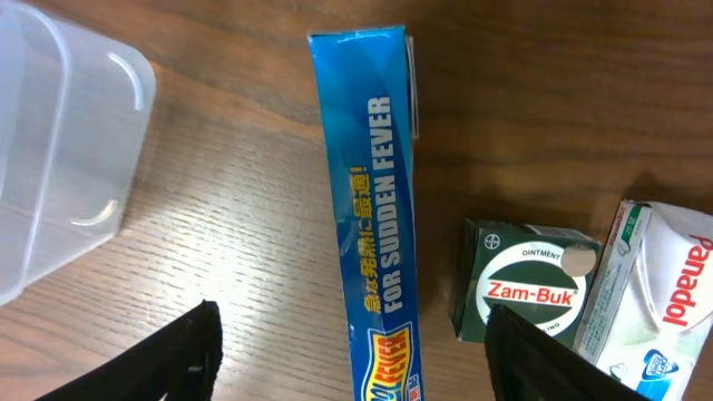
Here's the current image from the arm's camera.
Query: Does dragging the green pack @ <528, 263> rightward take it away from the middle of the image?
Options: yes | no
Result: yes
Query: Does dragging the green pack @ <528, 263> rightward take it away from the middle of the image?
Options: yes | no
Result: yes
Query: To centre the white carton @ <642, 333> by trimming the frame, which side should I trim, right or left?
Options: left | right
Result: left
